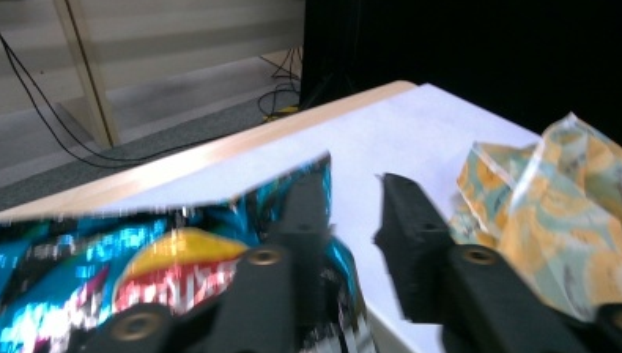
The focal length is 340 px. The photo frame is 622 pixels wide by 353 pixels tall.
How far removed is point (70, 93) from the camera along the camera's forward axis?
1.242m

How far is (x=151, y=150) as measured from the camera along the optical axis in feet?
4.853

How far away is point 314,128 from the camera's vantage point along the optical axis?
468mm

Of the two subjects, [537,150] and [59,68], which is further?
[59,68]

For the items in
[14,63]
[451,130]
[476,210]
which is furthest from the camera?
[14,63]

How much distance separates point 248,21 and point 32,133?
103.9cm

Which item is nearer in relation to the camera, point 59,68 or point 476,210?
point 476,210

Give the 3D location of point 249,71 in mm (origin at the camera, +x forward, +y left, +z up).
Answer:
(2022, 358, 614)

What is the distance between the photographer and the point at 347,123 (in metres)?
0.488

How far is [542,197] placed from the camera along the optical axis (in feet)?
0.837

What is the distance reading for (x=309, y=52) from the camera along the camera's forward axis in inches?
58.89

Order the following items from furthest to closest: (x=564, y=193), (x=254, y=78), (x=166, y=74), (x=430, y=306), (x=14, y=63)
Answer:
(x=254, y=78) > (x=166, y=74) > (x=14, y=63) > (x=564, y=193) > (x=430, y=306)

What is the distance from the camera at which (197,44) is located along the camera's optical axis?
1511 mm

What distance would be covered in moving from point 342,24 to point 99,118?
3.457ft

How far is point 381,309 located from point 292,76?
2043 millimetres

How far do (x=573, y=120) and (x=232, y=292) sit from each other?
1.230 ft

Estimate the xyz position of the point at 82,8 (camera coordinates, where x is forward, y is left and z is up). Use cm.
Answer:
(114.8, 75.3, 55.4)

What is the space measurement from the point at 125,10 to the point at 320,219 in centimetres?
146.6

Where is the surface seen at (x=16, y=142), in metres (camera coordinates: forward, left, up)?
(1.380, 1.167, 0.134)

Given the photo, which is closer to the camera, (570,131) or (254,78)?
(570,131)

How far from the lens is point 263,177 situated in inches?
14.88

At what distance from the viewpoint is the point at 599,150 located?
0.303m

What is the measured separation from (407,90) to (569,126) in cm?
31.7
